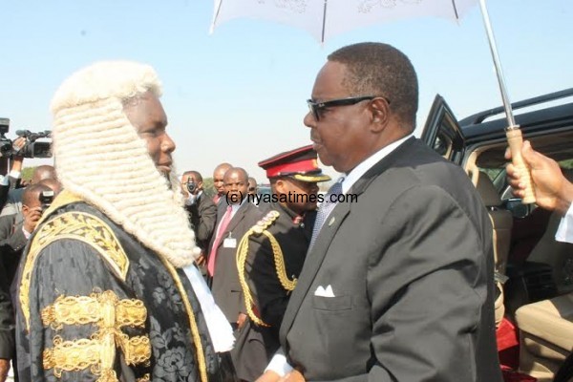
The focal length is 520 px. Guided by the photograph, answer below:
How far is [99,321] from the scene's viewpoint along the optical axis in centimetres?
140

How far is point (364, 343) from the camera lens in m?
1.50

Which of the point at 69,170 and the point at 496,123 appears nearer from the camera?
the point at 69,170

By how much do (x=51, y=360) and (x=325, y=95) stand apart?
1151 mm

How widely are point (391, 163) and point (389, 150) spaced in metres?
0.07

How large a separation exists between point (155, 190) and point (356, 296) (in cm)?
74

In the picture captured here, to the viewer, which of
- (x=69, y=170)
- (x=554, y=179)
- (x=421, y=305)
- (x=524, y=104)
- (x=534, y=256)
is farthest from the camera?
(x=534, y=256)

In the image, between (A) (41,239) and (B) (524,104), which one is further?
(B) (524,104)

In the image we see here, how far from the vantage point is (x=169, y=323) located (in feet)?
5.23

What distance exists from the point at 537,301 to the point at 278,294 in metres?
1.68

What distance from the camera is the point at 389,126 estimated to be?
174cm

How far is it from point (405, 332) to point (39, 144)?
13.1 ft

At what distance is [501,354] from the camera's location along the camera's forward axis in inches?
125

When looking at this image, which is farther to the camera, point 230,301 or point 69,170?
point 230,301

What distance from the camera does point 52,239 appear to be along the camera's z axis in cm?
149

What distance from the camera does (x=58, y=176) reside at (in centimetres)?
168

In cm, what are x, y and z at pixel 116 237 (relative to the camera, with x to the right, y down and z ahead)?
(-51, 14, 157)

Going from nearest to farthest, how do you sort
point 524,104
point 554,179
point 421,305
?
point 421,305
point 554,179
point 524,104

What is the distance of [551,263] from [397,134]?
7.72 feet

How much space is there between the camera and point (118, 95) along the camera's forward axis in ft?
5.43

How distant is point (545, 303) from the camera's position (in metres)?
3.03

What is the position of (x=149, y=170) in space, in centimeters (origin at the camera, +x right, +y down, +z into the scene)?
(-45, -7, 170)

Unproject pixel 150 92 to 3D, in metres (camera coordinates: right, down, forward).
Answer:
(-0.46, -0.34, 1.78)
